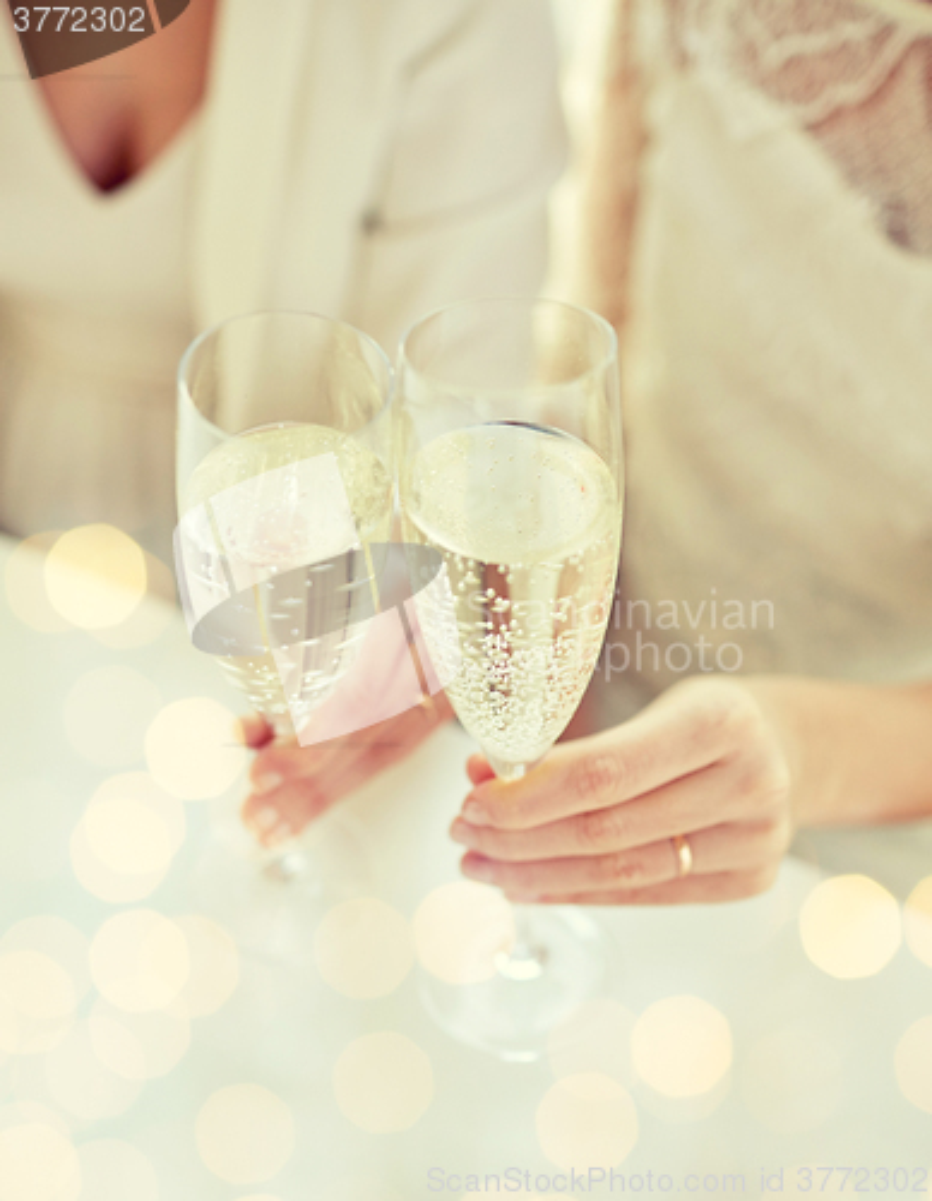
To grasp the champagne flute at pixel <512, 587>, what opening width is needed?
Probably around 5.1 cm.
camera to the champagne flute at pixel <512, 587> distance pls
The depth is 39.2 cm.
